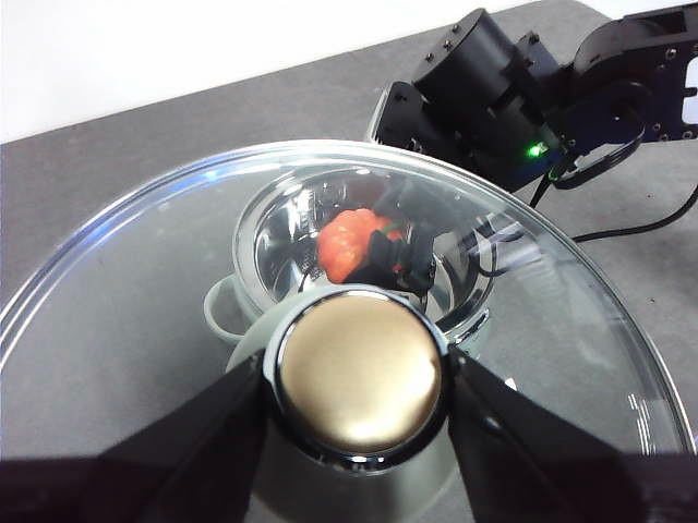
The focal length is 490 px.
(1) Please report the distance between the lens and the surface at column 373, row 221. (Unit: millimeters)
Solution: 246 mm
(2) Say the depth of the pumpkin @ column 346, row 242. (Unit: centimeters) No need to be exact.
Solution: 25 cm
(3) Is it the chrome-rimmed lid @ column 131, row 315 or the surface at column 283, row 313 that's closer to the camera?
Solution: the surface at column 283, row 313
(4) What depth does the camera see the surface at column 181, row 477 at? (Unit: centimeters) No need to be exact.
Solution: 8 cm
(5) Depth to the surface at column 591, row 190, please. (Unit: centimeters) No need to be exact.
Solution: 71 cm
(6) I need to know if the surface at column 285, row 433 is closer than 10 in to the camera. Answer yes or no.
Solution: yes
